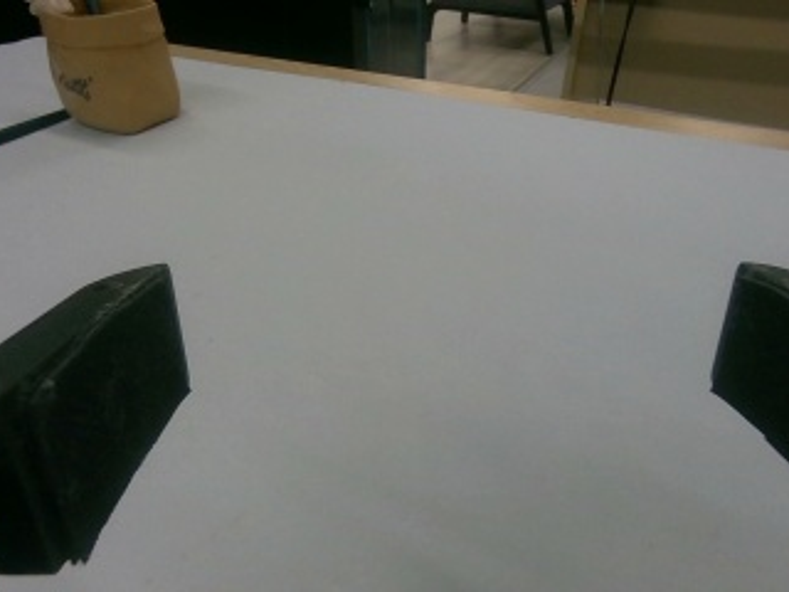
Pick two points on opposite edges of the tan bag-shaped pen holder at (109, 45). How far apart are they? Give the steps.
Actual span ≈ 7.8 cm
Edges: (56, 81), (169, 54)
Apparent span = √((169 − 56)² + (81 − 54)²) = 116 px
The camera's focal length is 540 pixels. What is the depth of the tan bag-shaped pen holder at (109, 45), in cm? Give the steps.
Depth = focal length × actual span ÷ apparent span = 540 × 7.8 ÷ 116 = 36.3 cm
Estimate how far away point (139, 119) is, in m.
0.38
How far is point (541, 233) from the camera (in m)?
0.28
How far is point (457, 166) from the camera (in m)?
0.34
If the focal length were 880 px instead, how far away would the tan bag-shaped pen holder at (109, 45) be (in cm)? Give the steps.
Depth = focal length × actual span ÷ apparent span = 880 × 7.8 ÷ 116 = 59.2 cm
